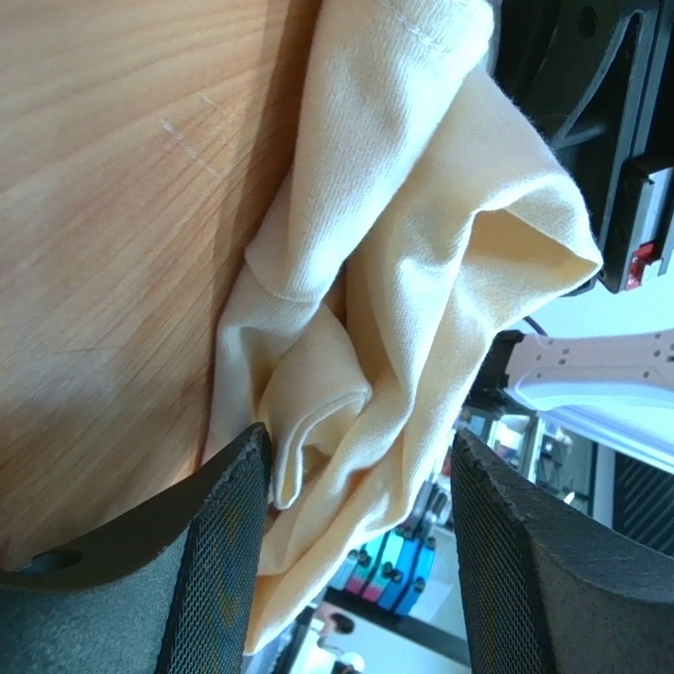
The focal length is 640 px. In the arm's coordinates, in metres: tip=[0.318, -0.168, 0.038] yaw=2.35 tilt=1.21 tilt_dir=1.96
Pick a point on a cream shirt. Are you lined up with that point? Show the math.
Cream shirt: at (417, 236)
Going straight down, the gripper lands at: (358, 444)
Error right in the picture ≈ 0.030 m
Error up in the picture ≈ 0.045 m
Picture right, in the arm's axes = (cos(yaw), sin(yaw)) = (cos(2.35), sin(2.35)) = (-0.703, 0.711)
Picture up, in the arm's axes = (-sin(yaw), cos(yaw)) = (-0.711, -0.703)
Move = error right · picture right + error up · picture up = 0.030 · (-0.703, 0.711) + 0.045 · (-0.711, -0.703) = (-0.053, -0.010) m
Target = tip + move = (0.318, -0.168) + (-0.053, -0.010) = (0.265, -0.178) m
Length of the move = √((-0.053)² + (-0.010)²) = 0.054 m
Lined up (within 0.02 m)? 0.054 ≥ 0.02, so no
